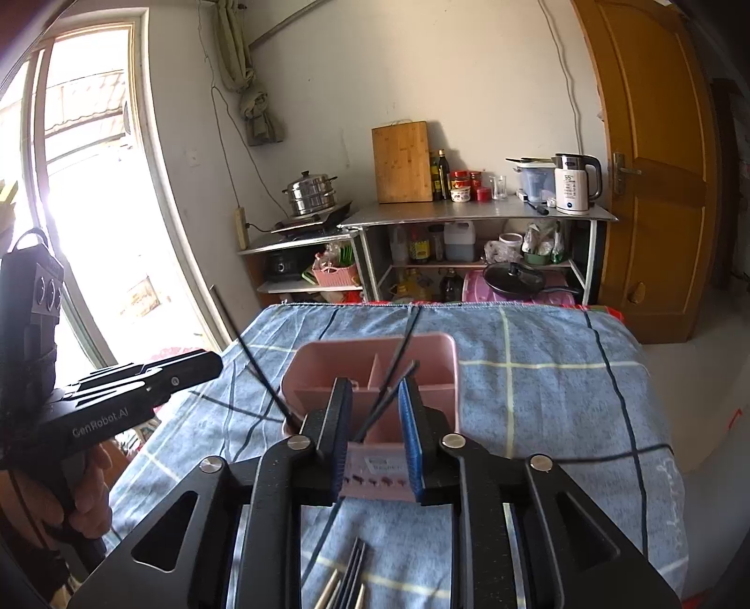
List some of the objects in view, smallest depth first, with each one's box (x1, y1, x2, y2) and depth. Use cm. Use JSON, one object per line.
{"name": "pink plastic basket", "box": [281, 333, 458, 501], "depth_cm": 22.5}
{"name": "white electric kettle", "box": [553, 153, 602, 215], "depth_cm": 83.8}
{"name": "clear plastic container", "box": [514, 162, 555, 203], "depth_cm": 104.6}
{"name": "black frying pan", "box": [483, 262, 582, 300], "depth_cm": 117.8}
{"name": "dark glass bottle", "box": [438, 149, 451, 201], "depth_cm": 131.5}
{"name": "wooden cutting board", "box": [372, 121, 433, 203], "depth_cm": 134.8}
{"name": "pink plastic basket", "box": [313, 264, 360, 287], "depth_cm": 136.0}
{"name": "clear plastic container", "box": [444, 221, 476, 262], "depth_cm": 140.8}
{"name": "clear plastic container", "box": [428, 224, 445, 262], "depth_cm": 145.9}
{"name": "clear plastic container", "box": [389, 225, 409, 265], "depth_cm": 152.9}
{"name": "dark glass bottle", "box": [440, 268, 463, 303], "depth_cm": 159.6}

